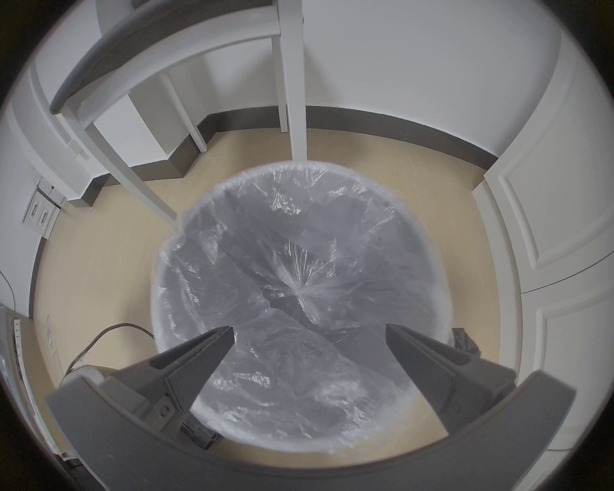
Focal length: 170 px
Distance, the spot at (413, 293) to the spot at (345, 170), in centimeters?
11.8cm

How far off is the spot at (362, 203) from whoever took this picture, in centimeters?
13.7cm

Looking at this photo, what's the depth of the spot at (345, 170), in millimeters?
139mm

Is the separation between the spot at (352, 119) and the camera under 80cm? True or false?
True

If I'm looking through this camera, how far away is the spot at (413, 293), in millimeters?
113mm

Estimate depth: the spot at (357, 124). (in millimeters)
526mm

